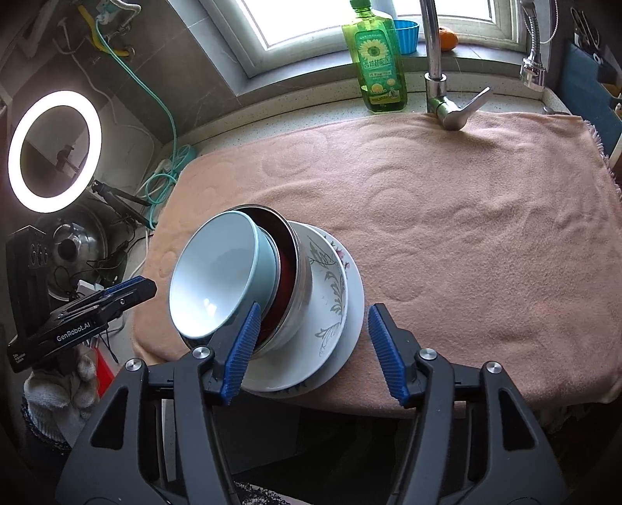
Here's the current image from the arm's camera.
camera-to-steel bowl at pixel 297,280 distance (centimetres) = 17.0
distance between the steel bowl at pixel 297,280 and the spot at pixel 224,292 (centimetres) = 7.1
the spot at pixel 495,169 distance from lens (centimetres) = 24.6
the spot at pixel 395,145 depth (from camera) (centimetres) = 31.8
